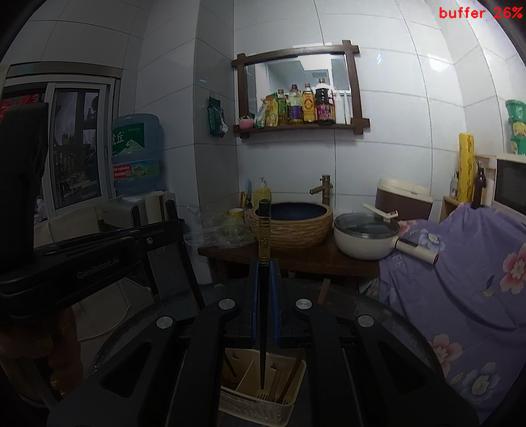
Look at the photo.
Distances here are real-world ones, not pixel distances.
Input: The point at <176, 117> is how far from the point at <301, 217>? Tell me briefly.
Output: Somewhere around 82.6 cm.
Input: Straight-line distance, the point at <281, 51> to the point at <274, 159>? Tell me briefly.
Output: Around 69.2 cm, point to point.
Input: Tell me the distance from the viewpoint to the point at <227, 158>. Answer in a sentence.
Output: I'd say 113.2 cm.
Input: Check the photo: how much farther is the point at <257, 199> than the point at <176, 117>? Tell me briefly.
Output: Around 30.7 cm deeper.
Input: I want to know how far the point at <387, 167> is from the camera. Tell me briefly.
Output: Maybe 93.9 cm.
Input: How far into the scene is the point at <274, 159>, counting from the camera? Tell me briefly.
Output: Approximately 115.9 cm.
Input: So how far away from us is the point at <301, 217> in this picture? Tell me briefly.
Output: Looks like 105.2 cm.
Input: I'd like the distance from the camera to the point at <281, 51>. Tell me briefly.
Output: About 91.1 cm from the camera.
